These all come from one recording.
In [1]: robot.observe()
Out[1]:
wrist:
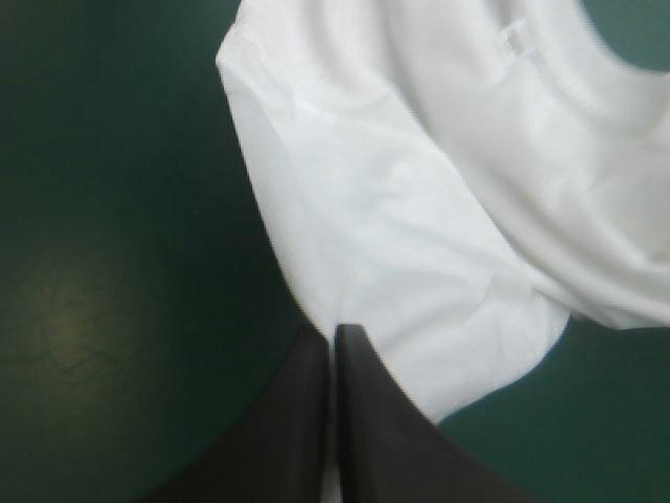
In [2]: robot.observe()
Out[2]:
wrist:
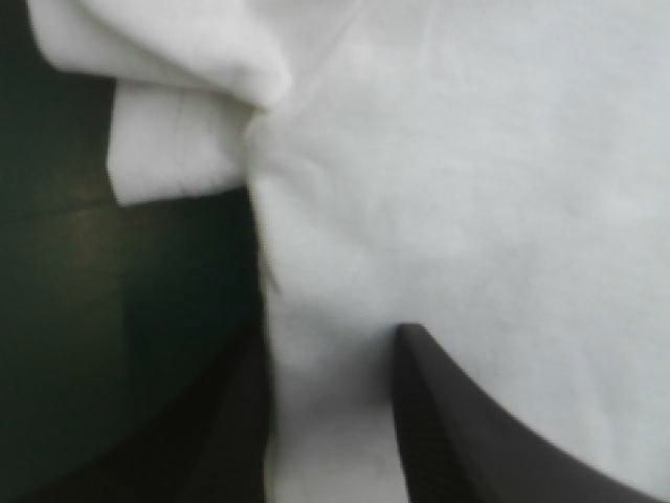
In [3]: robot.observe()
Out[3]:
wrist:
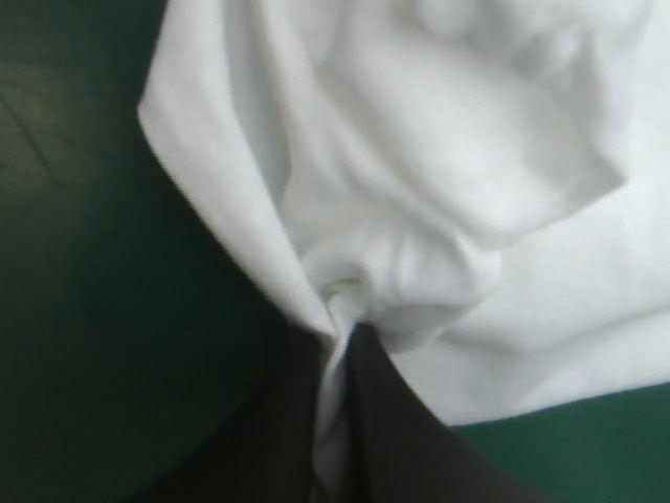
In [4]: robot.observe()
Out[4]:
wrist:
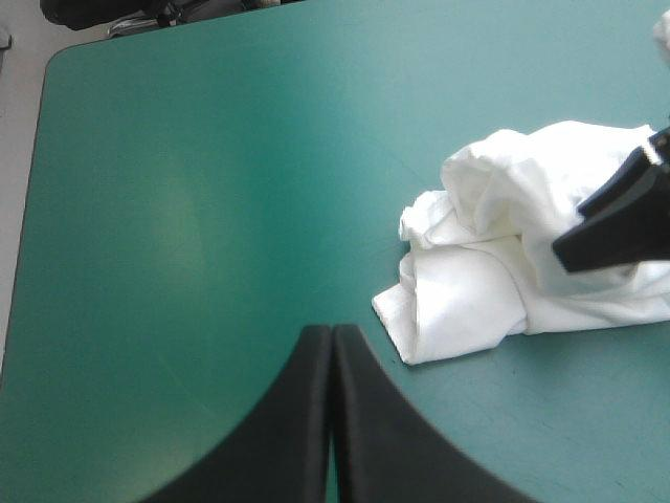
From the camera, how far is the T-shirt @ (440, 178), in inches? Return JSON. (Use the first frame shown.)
{"estimate_in": 9.4}
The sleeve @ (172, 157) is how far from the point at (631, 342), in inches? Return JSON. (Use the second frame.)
{"estimate_in": 4.3}
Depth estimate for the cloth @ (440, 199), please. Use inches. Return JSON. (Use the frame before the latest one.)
{"estimate_in": 4.0}
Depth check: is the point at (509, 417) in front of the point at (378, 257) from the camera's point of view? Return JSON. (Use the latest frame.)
{"estimate": true}
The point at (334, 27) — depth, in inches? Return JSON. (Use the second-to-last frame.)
{"estimate_in": 3.7}
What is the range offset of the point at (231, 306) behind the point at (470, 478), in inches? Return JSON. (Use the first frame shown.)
{"estimate_in": 7.6}
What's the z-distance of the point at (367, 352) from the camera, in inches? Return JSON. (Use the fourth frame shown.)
{"estimate_in": 4.0}
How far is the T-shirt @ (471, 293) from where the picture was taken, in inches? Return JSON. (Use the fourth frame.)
{"estimate_in": 16.8}
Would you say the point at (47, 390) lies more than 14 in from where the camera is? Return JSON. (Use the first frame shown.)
{"estimate": false}
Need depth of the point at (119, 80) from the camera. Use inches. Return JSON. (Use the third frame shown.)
{"estimate_in": 3.7}
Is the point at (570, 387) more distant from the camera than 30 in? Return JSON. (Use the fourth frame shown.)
{"estimate": false}
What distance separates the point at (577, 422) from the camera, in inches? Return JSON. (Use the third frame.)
{"estimate_in": 5.2}
